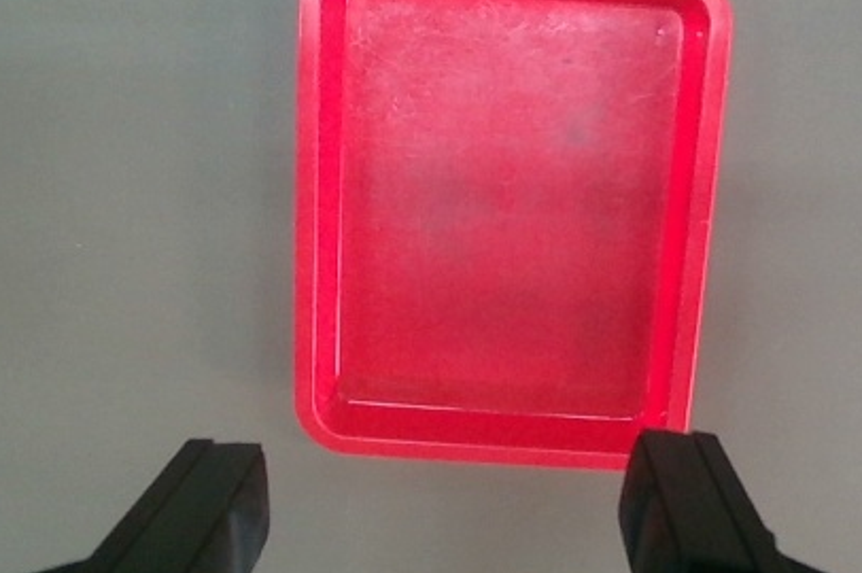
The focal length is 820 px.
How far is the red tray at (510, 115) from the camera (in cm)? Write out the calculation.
Physical size ≈ 26.2 cm
Edges: (297, 196), (708, 221)
Size in pixels = √((708 − 297)² + (221 − 196)²) = 412 px
Distance = focal length × physical size ÷ size in pixels = 820 × 26.2 ÷ 412 = 52.1 cm
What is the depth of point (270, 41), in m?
0.53
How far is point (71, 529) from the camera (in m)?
0.60
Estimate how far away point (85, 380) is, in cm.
58.1
